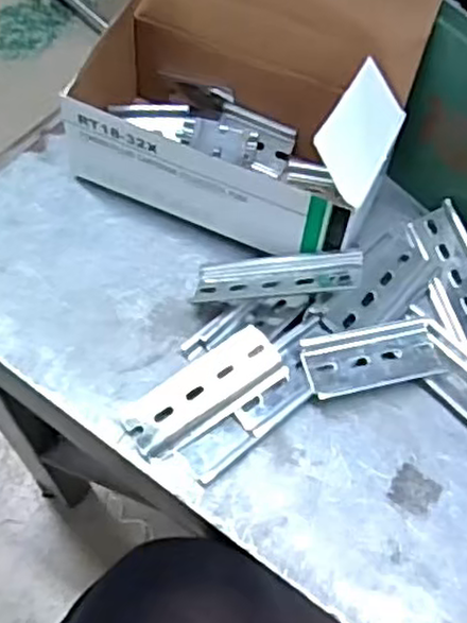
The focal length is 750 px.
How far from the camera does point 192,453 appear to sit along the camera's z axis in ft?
1.314

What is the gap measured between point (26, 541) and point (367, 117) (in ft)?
2.001

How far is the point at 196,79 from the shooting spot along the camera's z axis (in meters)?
0.494

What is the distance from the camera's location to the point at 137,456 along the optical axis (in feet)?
1.316

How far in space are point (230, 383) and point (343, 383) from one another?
0.208 feet

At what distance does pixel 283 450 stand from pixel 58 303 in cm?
16.0

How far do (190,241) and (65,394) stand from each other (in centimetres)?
12.6

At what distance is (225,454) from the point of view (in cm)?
40.2

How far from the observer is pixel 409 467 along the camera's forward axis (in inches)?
15.92

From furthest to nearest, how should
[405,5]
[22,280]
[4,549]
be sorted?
[4,549] → [22,280] → [405,5]

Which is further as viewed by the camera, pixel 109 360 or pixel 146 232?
pixel 146 232

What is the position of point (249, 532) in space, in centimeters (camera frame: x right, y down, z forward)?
(0.8, 11.3, 38.3)

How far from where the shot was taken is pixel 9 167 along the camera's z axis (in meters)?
0.493

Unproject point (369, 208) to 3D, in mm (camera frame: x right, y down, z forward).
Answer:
(90, -68, 493)

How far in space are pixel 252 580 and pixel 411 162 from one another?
27.7cm

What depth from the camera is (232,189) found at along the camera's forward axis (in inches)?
16.96

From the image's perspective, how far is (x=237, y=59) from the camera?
475 mm

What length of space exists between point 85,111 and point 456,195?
9.27 inches

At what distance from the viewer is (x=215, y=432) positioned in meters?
0.408

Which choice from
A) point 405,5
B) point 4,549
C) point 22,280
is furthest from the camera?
point 4,549

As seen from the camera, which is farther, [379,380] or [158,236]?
[158,236]

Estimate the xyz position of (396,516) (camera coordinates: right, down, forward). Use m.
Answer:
(0.086, 0.108, 0.392)
